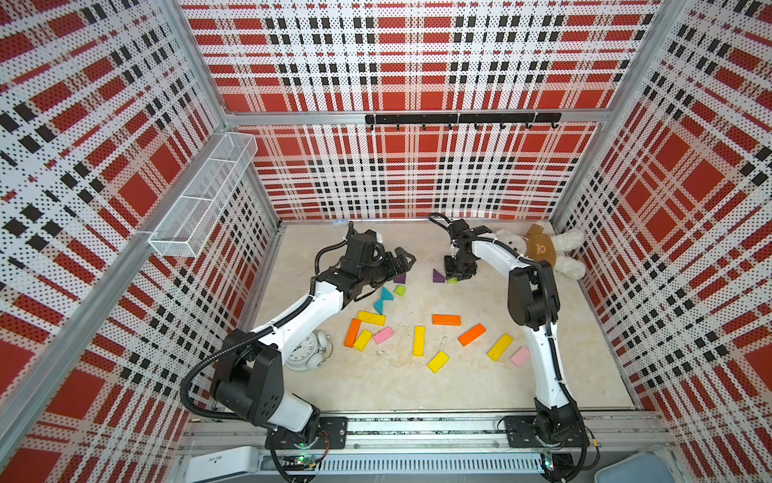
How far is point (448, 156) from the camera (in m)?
1.06
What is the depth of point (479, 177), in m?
1.13
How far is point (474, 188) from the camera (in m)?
1.18
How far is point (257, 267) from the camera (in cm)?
114.5
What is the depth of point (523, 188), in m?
1.17
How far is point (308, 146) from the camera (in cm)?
101.1
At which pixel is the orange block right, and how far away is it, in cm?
(467, 337), 90.9 cm
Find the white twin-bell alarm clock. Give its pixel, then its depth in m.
(313, 351), 0.840 m
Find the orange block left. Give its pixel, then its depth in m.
(354, 327), 0.937 m
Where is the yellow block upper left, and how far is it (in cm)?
(376, 319), 93.8 cm
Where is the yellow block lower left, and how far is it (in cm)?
(365, 337), 90.4 cm
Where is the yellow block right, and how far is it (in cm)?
(499, 348), 88.5 cm
